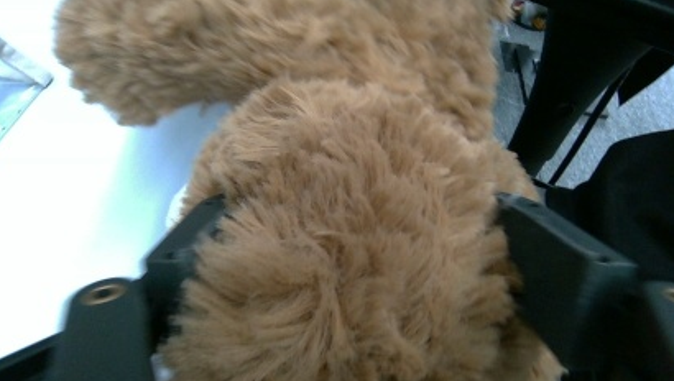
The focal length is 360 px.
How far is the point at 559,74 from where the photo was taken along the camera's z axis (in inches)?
14.44

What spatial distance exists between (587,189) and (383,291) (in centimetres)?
33.3

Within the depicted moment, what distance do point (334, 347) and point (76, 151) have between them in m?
0.212

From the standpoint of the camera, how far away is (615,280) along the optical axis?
0.213 feet

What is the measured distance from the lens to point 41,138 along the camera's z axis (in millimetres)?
206

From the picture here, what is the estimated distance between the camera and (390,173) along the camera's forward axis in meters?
0.079

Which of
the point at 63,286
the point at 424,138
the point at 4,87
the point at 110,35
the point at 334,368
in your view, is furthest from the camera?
the point at 4,87

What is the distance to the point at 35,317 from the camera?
6.34 inches

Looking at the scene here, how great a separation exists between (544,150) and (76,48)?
487mm

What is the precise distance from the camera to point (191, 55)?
0.123m

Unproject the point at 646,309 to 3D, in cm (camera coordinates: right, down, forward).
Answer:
(5.1, 2.0, 5.9)

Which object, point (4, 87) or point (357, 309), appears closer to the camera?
point (357, 309)

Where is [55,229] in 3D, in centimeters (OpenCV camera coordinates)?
(-14.6, 2.0, 18.1)

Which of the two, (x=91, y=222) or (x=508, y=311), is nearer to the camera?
(x=508, y=311)

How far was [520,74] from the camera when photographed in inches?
49.56

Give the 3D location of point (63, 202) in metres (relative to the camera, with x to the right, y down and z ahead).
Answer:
(-0.147, 0.007, 0.189)

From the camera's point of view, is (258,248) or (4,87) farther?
(4,87)

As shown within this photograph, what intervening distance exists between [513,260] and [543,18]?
5.371 ft

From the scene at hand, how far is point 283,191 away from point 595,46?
0.381 m

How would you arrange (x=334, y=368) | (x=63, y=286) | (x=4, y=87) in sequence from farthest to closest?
(x=4, y=87), (x=63, y=286), (x=334, y=368)

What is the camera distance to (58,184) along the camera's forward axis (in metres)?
0.193

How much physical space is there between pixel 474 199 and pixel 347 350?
0.045 meters

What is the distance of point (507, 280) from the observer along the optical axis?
0.082m
